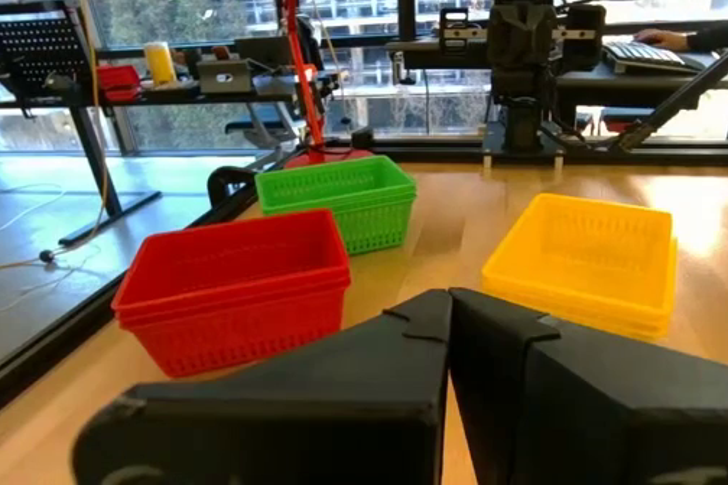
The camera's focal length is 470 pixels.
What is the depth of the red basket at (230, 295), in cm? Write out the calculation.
True span ≈ 15.1 cm
Opposite edges: (115, 314), (349, 275)
Span in pixels = √((349 - 115)² + (314 - 275)²) = 237 px
Depth = focal length · true span / span in pixels = 470 · 15.1 / 237 = 29.9 cm
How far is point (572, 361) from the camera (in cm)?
5.8
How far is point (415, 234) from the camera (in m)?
0.541
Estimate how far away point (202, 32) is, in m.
3.415
